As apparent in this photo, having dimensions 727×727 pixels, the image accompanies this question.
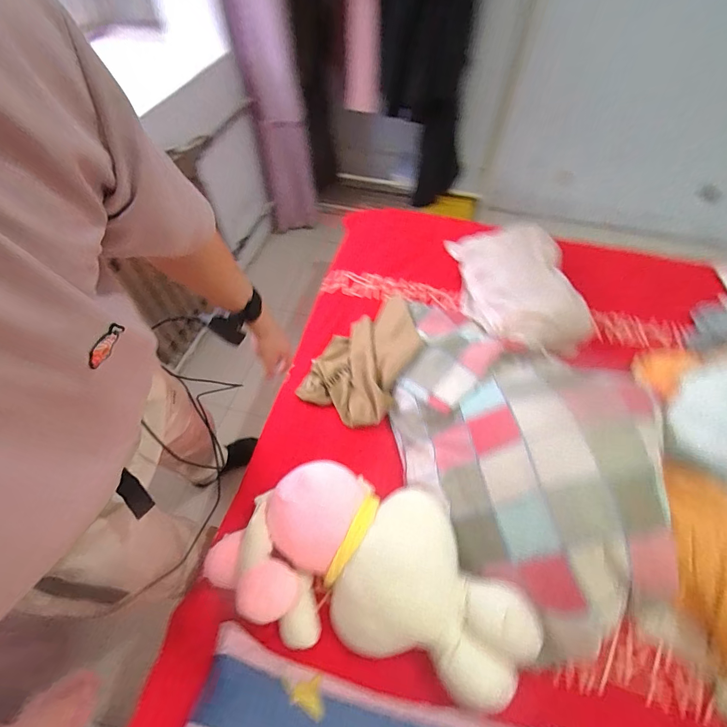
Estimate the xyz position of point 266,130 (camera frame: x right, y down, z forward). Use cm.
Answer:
(-43.3, -104.2, 164.1)

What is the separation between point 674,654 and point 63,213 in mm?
1213

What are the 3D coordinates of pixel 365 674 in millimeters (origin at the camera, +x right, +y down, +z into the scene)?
(4, 619, 729)

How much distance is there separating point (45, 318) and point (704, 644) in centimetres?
119.7

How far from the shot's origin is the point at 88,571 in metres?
0.542

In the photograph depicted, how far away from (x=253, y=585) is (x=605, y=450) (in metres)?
0.744

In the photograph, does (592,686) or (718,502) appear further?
(718,502)

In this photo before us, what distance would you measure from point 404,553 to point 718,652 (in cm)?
64.9

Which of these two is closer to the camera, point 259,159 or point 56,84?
point 56,84

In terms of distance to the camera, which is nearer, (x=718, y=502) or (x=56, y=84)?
(x=56, y=84)

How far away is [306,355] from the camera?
4.415ft

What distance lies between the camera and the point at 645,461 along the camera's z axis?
2.233 ft

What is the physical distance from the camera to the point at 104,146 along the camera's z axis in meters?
0.226

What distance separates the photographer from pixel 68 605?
1.817ft

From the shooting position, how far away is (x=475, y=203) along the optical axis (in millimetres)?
2086

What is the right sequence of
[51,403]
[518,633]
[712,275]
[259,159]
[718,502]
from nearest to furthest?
[51,403]
[518,633]
[718,502]
[712,275]
[259,159]

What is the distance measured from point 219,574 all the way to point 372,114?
1.832m

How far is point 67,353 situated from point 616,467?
83.4cm

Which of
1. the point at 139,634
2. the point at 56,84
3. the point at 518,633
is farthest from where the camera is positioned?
the point at 139,634

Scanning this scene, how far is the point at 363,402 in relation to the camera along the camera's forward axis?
41.50 inches

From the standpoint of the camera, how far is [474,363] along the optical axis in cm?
98.3

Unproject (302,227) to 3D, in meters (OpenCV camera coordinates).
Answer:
(-0.348, -0.782, 2.102)

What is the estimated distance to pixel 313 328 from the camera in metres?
1.345
